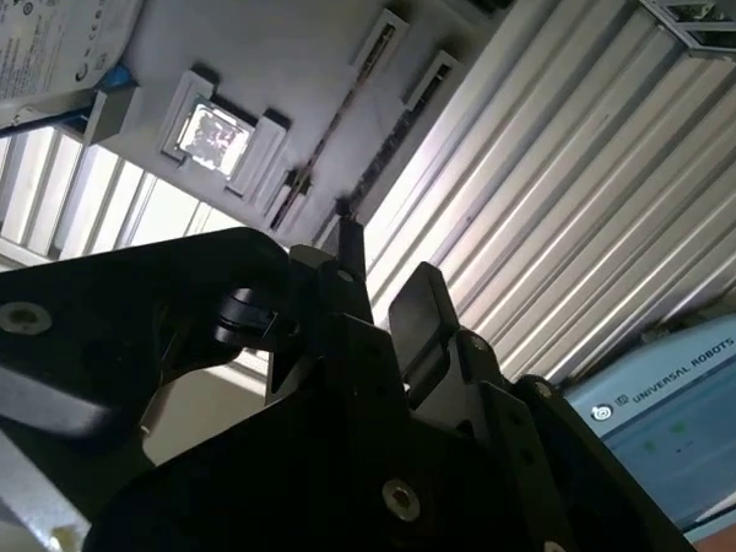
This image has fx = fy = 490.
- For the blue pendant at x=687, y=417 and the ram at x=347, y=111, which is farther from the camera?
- the blue pendant
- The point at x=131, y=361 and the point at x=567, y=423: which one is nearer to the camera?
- The point at x=131, y=361 is nearer.
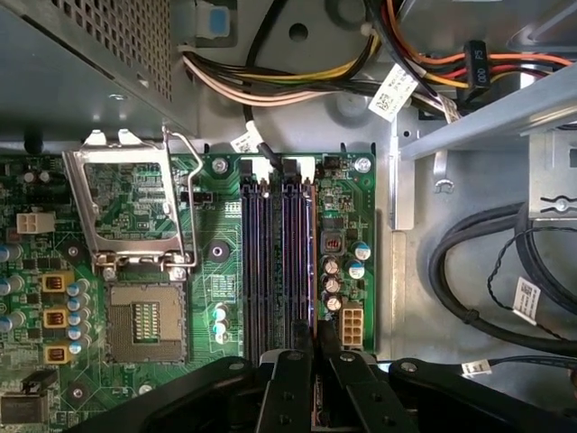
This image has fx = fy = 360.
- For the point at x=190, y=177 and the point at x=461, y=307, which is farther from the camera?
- the point at x=461, y=307
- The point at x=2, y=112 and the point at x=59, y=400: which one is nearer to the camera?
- The point at x=2, y=112 is nearer.
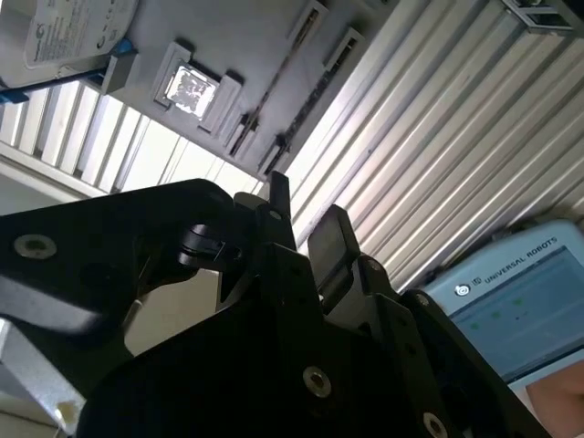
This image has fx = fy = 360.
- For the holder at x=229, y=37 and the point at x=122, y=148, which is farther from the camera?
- the point at x=122, y=148
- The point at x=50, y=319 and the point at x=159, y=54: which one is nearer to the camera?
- The point at x=50, y=319 is nearer.
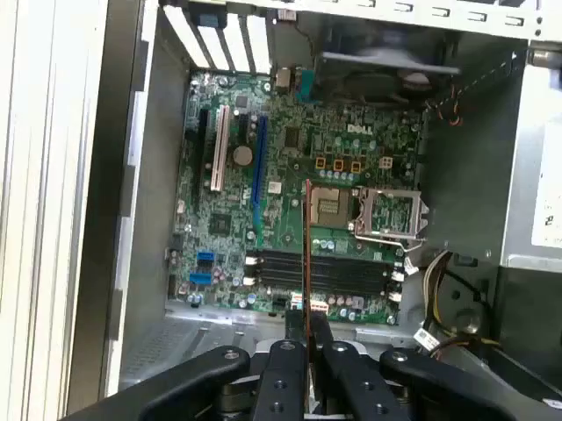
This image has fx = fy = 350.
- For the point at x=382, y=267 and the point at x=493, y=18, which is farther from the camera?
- the point at x=382, y=267
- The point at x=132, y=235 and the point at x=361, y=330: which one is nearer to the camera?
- The point at x=132, y=235 is nearer.
